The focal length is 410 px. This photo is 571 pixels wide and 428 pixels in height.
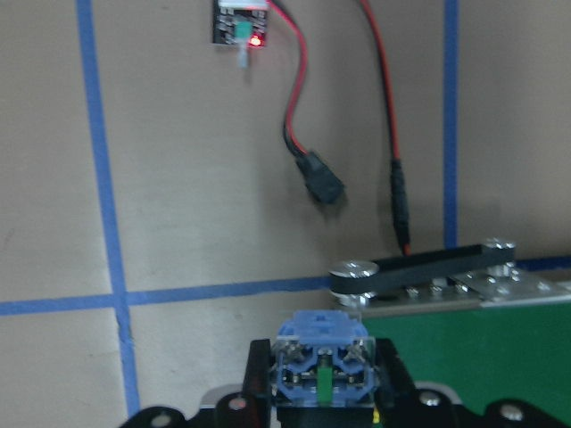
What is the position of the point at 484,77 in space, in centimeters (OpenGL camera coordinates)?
(13.6, 9.6, -28.7)

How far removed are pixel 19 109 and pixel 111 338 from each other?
169 mm

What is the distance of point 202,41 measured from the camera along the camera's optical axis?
273 mm

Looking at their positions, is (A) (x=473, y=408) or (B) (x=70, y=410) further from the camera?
(B) (x=70, y=410)

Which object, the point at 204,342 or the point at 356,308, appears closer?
the point at 356,308

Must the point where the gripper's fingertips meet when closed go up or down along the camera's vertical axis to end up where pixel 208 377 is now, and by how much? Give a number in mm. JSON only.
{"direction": "down", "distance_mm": 63}

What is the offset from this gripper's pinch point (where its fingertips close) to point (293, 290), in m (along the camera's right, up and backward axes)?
(-0.008, 0.003, -0.140)

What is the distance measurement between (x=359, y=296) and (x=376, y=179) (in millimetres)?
96

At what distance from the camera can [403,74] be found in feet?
0.929

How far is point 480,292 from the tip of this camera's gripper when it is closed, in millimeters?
133

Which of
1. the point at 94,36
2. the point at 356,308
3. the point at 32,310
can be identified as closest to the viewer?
the point at 356,308

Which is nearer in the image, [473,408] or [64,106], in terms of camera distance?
[473,408]

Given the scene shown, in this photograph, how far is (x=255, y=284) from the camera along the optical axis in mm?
298

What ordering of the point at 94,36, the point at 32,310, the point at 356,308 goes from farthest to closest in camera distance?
1. the point at 32,310
2. the point at 94,36
3. the point at 356,308

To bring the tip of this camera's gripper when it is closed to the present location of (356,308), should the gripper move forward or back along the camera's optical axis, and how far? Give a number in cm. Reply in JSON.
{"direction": "forward", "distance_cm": 7.2}

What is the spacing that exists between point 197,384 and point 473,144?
266 millimetres

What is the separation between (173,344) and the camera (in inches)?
11.86

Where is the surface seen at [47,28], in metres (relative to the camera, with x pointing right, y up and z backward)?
(-0.156, 0.121, -0.267)

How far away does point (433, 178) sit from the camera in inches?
11.59

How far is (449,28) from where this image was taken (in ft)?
0.921

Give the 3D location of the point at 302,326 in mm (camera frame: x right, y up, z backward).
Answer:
(5, -39, -145)

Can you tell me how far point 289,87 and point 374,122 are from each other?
0.063 metres

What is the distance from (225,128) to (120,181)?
0.263 feet

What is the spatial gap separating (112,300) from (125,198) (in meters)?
0.074

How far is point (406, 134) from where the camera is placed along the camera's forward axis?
28.9cm

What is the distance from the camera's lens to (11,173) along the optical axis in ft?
0.914

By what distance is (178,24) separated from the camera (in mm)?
271
